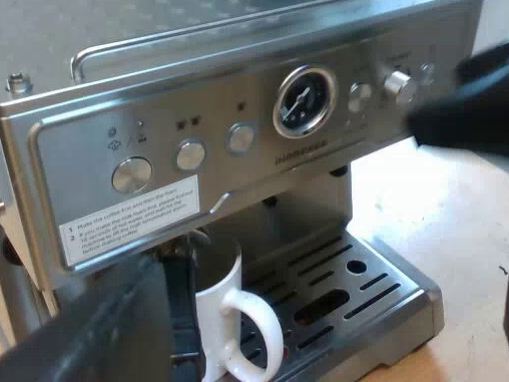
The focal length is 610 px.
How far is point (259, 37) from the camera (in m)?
0.31
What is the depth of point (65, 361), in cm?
7.9
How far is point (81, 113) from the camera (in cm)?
25.4
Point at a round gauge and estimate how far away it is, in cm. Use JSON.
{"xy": [305, 100], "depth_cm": 34.1}
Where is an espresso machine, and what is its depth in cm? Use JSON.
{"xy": [241, 51], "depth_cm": 29.8}
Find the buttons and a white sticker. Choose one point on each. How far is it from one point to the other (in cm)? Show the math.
Buttons: pixel (190, 152), depth ≈ 30.0 cm
White sticker: pixel (130, 217), depth ≈ 29.3 cm
Gap in the image plane ≈ 4.1 cm
Depth gap = 30.0 − 29.3 = 0.7 cm
Total distance = √(gap in the image plane² + depth gap²) = √(4.1² + 0.7²) = 4.2 cm
